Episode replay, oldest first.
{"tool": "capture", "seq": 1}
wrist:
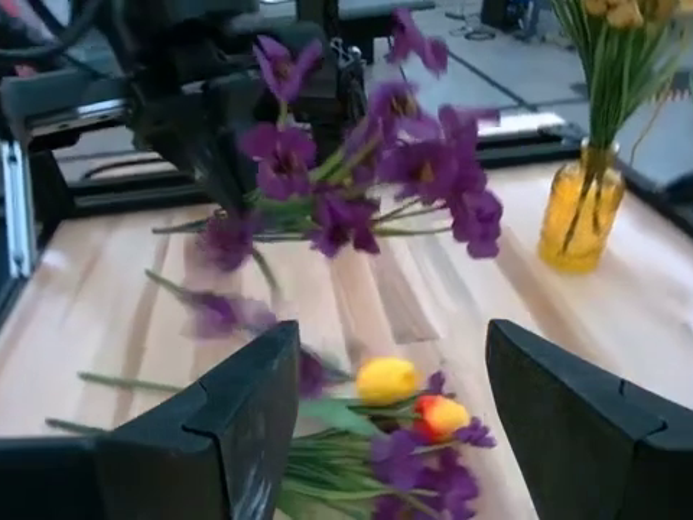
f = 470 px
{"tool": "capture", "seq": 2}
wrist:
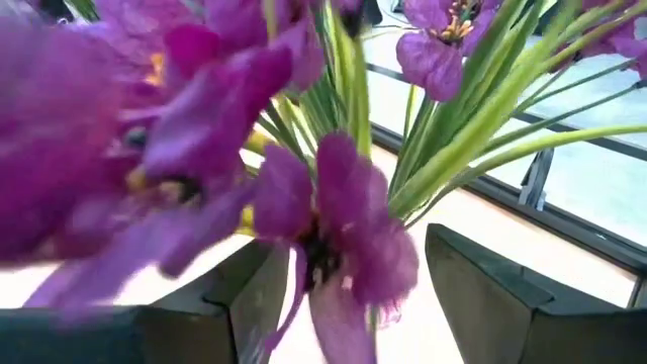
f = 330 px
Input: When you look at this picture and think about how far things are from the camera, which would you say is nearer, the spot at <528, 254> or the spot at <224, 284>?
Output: The spot at <224, 284>.
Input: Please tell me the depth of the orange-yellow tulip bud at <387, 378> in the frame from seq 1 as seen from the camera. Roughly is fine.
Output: About 350 millimetres.
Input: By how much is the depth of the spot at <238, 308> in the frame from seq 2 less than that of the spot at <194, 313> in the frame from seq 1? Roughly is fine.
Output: 388 millimetres.
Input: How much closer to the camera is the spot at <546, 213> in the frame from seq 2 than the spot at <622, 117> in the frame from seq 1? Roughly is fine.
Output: 64 millimetres.
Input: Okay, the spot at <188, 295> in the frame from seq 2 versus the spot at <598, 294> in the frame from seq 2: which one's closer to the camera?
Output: The spot at <188, 295> in the frame from seq 2.
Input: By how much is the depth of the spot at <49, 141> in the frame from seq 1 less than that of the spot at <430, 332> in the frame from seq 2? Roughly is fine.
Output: 50 millimetres.
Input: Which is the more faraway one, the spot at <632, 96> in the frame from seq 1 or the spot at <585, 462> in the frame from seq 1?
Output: The spot at <632, 96> in the frame from seq 1.
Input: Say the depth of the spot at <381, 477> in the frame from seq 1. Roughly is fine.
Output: About 302 millimetres.
